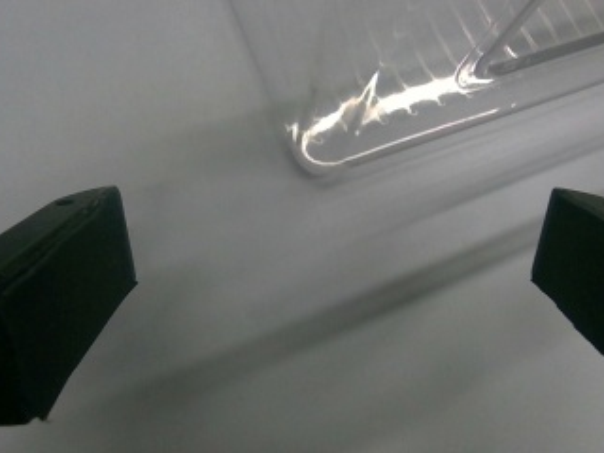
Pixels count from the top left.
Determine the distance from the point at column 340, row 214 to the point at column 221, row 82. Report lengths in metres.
0.073m

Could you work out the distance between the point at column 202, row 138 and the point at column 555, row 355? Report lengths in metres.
0.172m

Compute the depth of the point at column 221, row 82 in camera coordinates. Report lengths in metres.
0.170m

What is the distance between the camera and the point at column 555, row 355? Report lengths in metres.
0.170m

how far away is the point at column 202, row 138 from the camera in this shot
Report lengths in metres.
0.161m

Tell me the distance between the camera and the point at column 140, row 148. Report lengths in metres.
0.154m

